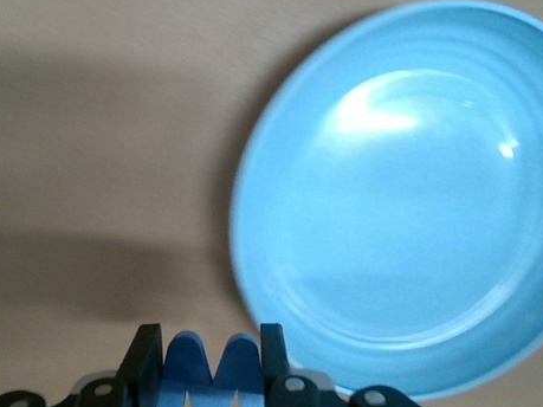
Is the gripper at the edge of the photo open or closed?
The gripper appears to be closed or nearly closed, as its two fingertips are side by side.
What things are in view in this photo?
A round blue plate, a beige-brown surface with shadows on it, and a black gripper with blue fingertips are in view.
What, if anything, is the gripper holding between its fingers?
The gripper does not appear to be holding anything between its fingers.
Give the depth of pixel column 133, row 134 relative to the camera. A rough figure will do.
200 millimetres.
